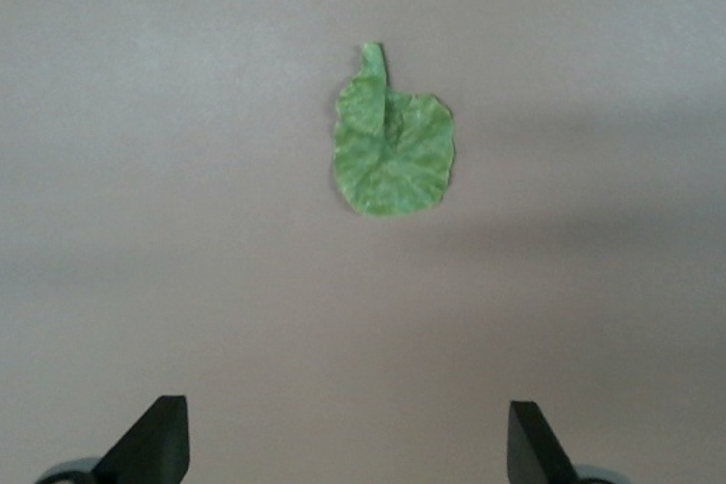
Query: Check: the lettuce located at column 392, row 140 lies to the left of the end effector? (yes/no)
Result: no
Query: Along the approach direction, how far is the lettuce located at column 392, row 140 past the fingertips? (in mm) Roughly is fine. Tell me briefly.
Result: 314 millimetres ahead.
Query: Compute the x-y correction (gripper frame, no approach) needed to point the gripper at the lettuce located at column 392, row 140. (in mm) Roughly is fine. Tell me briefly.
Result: Move 17 millimetres right and 105 millimetres up.
